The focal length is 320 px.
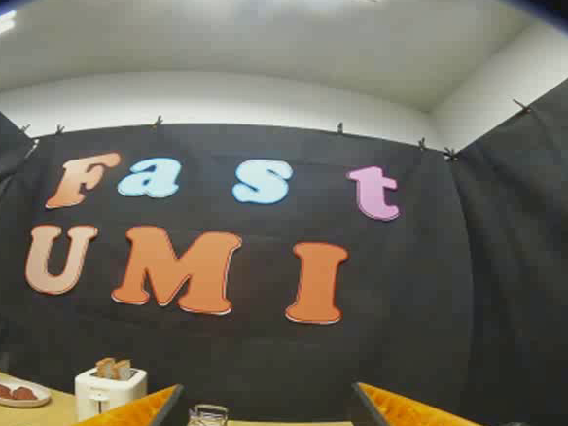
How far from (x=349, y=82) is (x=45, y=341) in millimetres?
2557

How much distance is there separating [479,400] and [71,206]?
1541mm

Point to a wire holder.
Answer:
(206, 425)

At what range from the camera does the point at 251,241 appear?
0.936 meters

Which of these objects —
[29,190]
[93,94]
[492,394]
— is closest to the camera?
[492,394]

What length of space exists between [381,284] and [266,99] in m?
1.618

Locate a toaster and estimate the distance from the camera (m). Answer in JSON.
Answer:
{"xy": [109, 387], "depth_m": 0.436}

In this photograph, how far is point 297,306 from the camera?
863mm

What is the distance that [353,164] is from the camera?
113.0 centimetres

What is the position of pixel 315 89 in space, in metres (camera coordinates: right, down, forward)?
(0.242, -1.058, 2.195)

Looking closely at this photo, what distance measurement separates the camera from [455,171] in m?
1.197

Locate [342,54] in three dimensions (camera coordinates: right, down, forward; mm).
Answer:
(430, -1325, 1989)

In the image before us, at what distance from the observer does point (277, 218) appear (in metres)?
0.983

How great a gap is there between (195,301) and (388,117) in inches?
81.42

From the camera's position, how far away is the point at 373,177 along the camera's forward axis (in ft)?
3.657

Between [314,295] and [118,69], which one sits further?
[118,69]

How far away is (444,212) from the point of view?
103.9 cm

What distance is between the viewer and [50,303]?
759 mm

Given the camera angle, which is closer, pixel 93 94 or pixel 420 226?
pixel 420 226
